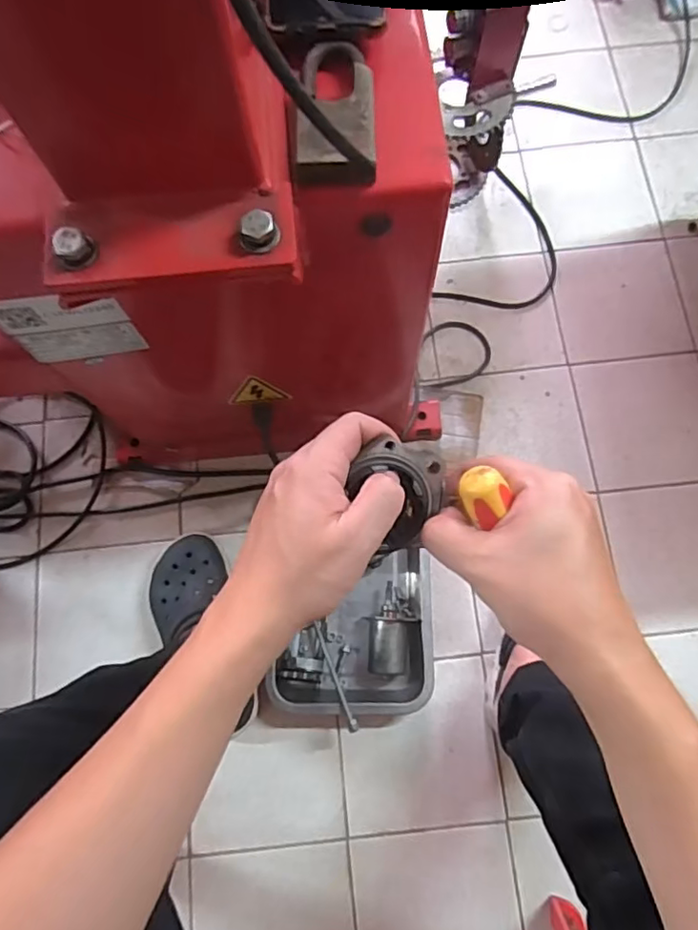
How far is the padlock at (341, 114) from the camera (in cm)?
36.2
